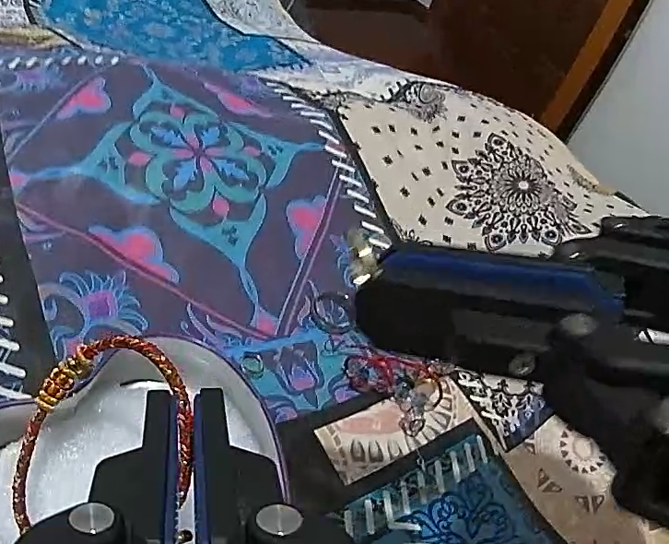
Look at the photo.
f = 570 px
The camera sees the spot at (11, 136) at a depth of 22 cm.
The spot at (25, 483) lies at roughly 13 cm from the camera.
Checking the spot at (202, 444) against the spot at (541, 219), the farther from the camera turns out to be the spot at (541, 219).
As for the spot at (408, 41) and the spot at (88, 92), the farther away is the spot at (408, 41).
